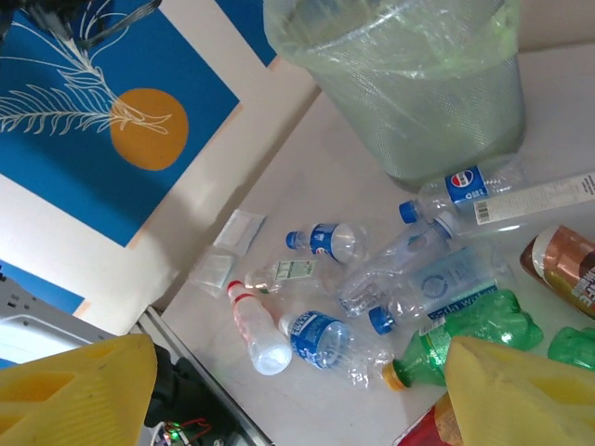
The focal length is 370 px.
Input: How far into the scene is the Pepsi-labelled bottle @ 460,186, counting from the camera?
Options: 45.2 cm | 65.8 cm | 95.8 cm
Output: 45.2 cm
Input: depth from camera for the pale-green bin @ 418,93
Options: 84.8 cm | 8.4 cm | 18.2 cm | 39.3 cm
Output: 39.3 cm
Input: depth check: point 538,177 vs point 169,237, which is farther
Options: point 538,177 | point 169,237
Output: point 169,237
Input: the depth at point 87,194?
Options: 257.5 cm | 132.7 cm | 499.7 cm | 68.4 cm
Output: 68.4 cm
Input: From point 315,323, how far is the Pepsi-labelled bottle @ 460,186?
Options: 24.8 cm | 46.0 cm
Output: 24.8 cm
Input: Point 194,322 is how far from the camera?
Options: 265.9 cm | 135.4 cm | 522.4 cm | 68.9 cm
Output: 68.9 cm
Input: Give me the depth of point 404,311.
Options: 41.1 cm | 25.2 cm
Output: 41.1 cm
